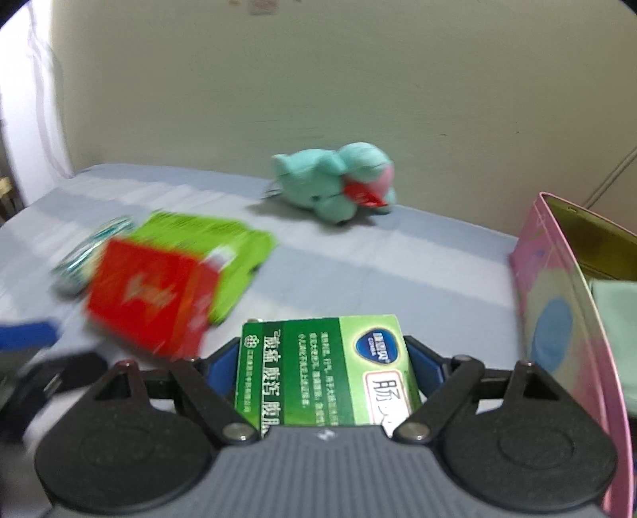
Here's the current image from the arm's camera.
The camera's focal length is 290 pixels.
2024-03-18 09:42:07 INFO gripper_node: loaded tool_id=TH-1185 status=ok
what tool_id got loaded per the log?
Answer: TH-1185
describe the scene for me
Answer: A black and grey gripper with blue pads is at a green box with Chinese text on a striped white and grey-blue cloth. Behind it are a red pack, a bright green pack and a shiny packet on the left, with a teal plush toy near the plain wall. A pink open-topped container stands on the right.
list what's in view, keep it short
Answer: Gripper, green box, red and green packs, shiny packet, teal plush toy, pink bin, striped cloth
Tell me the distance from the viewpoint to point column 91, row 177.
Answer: 0.370 m.
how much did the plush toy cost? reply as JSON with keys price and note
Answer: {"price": null, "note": "can't tell the price from a photo"}
